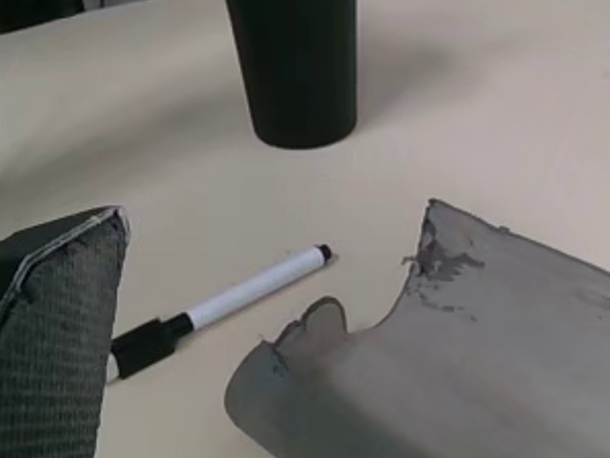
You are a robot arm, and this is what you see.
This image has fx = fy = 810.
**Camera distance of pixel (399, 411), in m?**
about 0.275 m

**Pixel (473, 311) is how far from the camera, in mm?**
about 309 mm

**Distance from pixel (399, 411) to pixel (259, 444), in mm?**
about 48 mm

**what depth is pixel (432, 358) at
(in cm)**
about 29.6 cm

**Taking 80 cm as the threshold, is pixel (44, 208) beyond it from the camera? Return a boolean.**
false

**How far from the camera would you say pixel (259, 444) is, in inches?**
about 10.7 in

